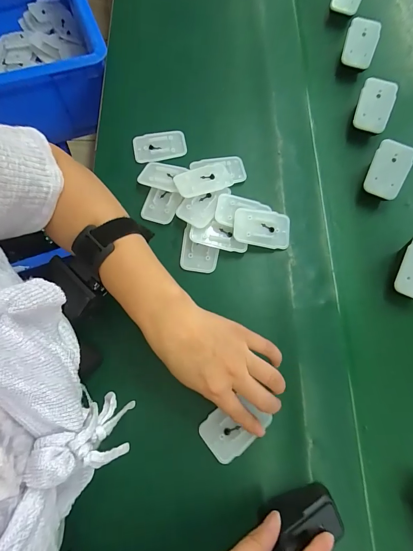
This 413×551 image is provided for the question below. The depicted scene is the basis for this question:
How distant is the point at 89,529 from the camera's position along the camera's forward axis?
29.3 centimetres

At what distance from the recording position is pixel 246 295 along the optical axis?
1.161 feet

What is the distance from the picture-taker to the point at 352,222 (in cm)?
39.1

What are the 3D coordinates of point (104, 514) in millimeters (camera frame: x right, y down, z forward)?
(-101, 236, 303)

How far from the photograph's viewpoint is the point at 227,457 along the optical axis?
11.90 inches

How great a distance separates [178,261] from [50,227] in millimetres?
139

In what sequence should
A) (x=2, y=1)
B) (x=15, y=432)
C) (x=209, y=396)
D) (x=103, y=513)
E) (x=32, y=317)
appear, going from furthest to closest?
(x=2, y=1)
(x=103, y=513)
(x=209, y=396)
(x=32, y=317)
(x=15, y=432)

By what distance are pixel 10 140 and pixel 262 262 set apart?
26.8cm

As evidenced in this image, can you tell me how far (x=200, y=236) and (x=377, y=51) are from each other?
36.6cm

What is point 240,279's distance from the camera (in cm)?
35.6

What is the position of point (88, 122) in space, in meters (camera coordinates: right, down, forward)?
(-0.217, -0.281, 0.561)

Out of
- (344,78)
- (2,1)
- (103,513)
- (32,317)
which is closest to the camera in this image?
(32,317)

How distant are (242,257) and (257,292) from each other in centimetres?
4.4

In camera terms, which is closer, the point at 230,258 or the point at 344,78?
the point at 230,258

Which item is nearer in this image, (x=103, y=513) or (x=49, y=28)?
(x=103, y=513)

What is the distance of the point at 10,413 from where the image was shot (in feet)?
0.555

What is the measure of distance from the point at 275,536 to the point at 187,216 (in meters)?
0.317

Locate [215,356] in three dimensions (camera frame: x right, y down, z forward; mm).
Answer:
(8, 70, 266)

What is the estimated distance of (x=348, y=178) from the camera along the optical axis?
1.311 feet

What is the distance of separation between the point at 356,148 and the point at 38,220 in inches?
15.53

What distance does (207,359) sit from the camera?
264mm

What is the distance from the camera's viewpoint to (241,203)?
14.49 inches
